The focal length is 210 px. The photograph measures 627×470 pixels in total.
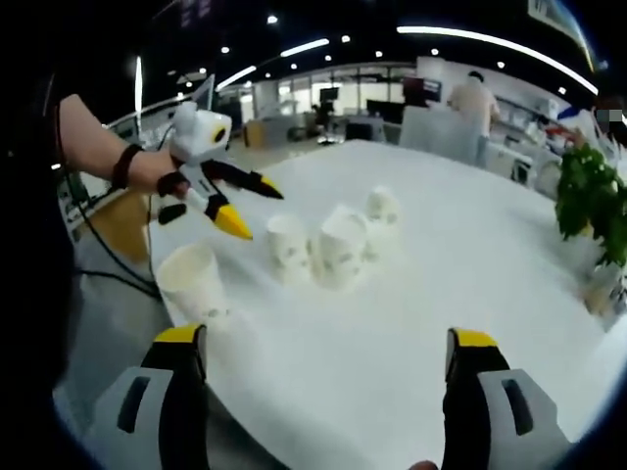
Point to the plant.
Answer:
[588, 196]

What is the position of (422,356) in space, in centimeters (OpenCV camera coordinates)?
(10.9, 13.1, 18.3)

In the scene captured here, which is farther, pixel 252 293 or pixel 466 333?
pixel 252 293

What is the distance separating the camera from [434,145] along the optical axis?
92.8 centimetres

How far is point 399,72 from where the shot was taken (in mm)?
3686

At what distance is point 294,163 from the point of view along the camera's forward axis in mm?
797

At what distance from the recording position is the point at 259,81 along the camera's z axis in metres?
4.45

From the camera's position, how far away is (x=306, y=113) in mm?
4551

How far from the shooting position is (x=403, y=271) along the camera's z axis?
293mm

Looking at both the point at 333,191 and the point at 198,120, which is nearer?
the point at 198,120

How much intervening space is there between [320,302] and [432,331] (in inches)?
5.78

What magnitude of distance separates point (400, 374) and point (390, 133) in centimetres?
200.4

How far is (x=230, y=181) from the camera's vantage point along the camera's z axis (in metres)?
0.29

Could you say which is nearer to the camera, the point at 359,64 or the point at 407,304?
the point at 407,304

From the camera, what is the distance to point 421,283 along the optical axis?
27.1cm

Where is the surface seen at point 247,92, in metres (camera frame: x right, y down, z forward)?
(-2.156, -4.128, 4.529)

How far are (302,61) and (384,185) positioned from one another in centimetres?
605.9

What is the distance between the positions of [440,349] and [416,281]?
11.0cm

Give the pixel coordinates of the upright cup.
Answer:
[194, 279]
